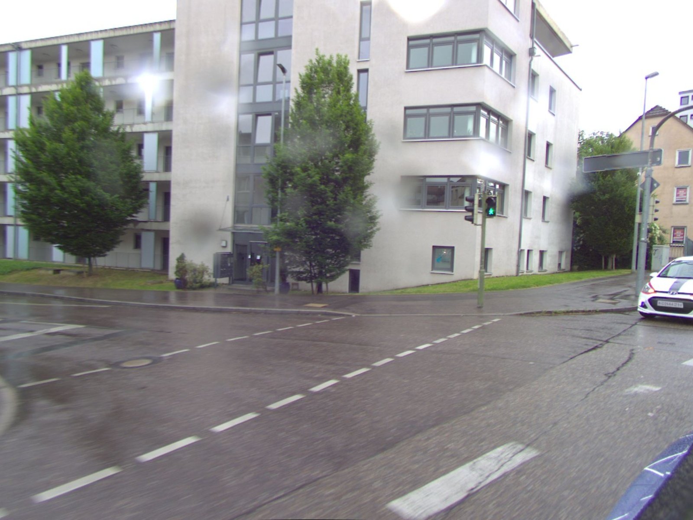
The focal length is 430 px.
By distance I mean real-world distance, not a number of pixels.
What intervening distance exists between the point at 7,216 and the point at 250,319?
91.6 ft

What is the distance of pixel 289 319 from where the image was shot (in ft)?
35.7

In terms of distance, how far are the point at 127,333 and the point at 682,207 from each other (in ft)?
133

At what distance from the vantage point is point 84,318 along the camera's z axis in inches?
437

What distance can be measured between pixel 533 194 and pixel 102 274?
76.9ft

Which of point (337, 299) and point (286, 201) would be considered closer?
point (337, 299)

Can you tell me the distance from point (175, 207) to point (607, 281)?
65.0ft

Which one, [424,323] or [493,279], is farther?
[493,279]

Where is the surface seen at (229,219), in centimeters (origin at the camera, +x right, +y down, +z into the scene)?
(-587, -197, 2117)

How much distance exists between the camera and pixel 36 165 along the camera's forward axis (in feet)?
63.6

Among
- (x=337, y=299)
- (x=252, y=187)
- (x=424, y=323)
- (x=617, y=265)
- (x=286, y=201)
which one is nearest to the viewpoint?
(x=424, y=323)

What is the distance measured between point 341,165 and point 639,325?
31.3ft

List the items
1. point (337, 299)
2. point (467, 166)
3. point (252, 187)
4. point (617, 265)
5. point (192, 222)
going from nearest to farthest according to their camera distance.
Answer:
point (337, 299), point (467, 166), point (192, 222), point (252, 187), point (617, 265)

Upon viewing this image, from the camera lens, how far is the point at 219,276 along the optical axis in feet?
64.7

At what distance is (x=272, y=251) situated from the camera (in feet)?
53.2

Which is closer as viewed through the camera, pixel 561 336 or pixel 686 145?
pixel 561 336

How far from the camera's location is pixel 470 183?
18559mm

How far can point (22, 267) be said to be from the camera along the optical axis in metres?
24.1

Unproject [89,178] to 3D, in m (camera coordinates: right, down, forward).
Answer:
(-12.58, -3.84, 20.11)

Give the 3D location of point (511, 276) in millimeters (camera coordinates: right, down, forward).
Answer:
(6750, 640, 18305)

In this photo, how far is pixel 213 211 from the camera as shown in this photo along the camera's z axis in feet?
70.2

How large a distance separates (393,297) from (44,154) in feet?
57.1

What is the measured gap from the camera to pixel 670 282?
35.2 ft
